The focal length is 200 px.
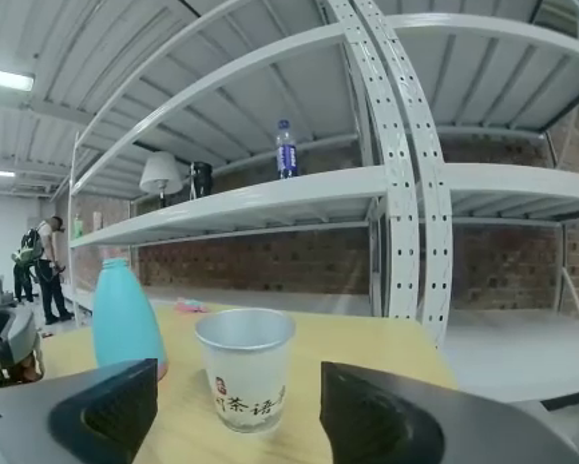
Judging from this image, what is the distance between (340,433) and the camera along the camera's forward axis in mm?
60

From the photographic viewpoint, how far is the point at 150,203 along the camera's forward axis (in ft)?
5.07

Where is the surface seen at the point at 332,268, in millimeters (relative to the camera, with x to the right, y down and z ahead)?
(218, 177, 1028)

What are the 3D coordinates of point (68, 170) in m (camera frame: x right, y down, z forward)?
(-4.276, -1.501, 2.582)

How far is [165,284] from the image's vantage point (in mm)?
1430

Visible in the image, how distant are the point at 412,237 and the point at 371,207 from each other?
30.0 centimetres

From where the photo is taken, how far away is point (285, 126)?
59.4cm

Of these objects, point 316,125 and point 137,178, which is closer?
point 316,125

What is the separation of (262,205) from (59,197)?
5.78 metres

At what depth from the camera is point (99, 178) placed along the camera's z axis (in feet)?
3.12

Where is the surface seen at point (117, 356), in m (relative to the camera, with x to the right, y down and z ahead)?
(-0.164, 0.119, 0.127)

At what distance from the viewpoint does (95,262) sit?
6.350ft

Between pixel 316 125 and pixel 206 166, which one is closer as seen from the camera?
pixel 206 166

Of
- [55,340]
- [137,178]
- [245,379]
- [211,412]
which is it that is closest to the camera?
[245,379]

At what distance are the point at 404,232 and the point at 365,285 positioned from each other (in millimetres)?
677

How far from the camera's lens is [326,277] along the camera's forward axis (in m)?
1.03

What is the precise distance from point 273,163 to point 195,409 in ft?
3.92

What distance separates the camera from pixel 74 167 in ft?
3.40

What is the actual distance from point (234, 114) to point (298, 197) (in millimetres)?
590

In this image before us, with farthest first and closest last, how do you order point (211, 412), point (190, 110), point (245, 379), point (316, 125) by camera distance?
point (316, 125) → point (190, 110) → point (211, 412) → point (245, 379)

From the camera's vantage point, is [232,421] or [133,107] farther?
[133,107]

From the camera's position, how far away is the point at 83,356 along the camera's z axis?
16.3 centimetres

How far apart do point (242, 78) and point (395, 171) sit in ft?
1.82
